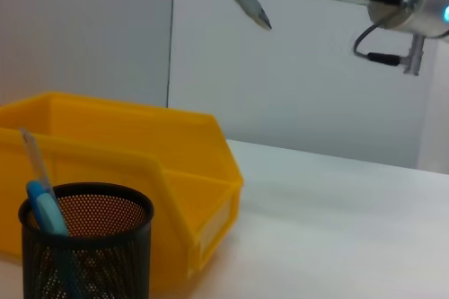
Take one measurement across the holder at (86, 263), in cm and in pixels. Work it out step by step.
Real span ≈ 7.6 cm
Edge pixels: (23, 263), (149, 263)
Span in the image = 149 - 23 = 126 px
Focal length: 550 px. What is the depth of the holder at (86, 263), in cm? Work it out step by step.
Depth = focal length * real span / span in the image = 550 * 7.6 / 126 = 33.2 cm
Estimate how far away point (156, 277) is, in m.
0.422
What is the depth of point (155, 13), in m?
0.799
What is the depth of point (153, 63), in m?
0.813
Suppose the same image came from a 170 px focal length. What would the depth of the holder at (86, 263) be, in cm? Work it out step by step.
Depth = focal length * real span / span in the image = 170 * 7.6 / 126 = 10.3 cm
